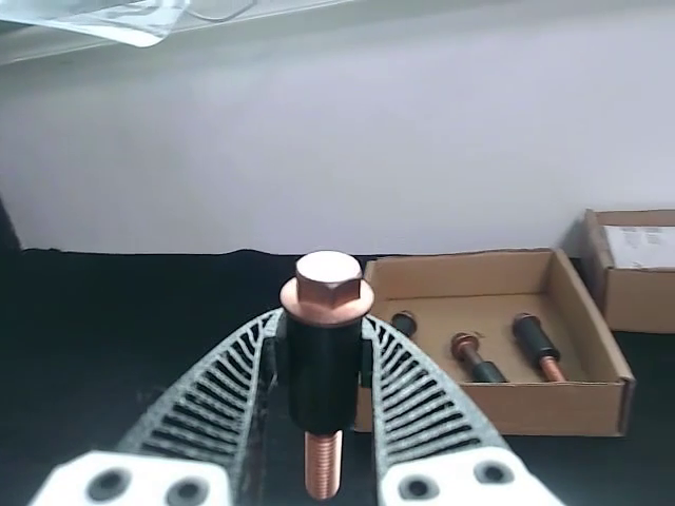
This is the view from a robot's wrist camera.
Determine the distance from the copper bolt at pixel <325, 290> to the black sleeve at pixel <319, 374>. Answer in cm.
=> 2.4 centimeters
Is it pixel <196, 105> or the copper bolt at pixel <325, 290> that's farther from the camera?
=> Pixel <196, 105>
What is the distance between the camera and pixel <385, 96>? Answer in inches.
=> 17.1 inches
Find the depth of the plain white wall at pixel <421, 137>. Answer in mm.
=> 440 millimeters
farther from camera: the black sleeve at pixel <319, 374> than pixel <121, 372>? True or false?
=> False
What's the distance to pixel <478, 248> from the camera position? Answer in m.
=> 0.466 meters
